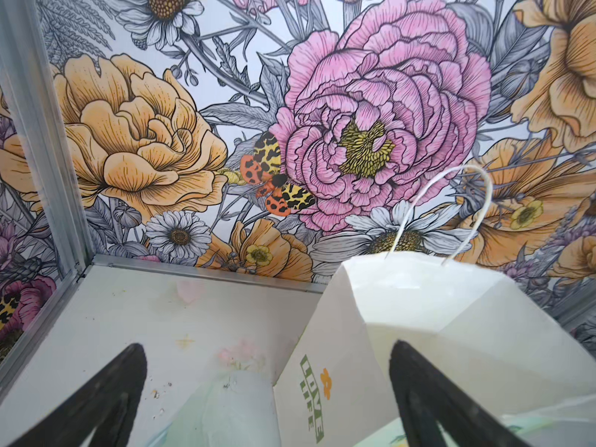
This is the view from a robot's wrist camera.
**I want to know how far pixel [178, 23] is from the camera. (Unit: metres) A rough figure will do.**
approx. 0.30 metres

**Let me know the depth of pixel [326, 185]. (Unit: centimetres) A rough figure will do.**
approx. 46 centimetres

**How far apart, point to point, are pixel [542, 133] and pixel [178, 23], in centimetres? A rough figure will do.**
approx. 58 centimetres

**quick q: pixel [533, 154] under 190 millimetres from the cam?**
no

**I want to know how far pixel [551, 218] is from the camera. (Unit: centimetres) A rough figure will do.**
approx. 57 centimetres

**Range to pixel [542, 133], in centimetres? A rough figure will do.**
approx. 46 centimetres

